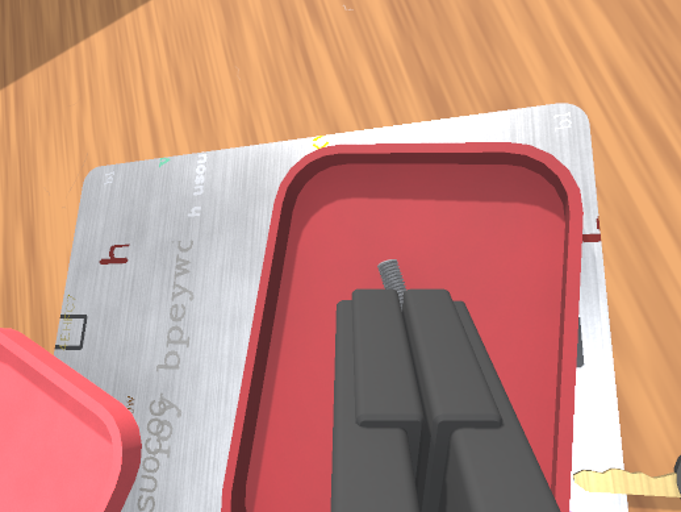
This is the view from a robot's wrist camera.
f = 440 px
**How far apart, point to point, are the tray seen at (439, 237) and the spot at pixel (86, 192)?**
19.0 cm

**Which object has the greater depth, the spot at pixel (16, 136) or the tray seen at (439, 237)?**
The spot at pixel (16, 136)

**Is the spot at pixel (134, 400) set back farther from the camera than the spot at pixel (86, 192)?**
No

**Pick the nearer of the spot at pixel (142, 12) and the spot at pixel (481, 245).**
The spot at pixel (481, 245)

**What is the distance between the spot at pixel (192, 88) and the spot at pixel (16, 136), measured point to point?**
12.6 cm

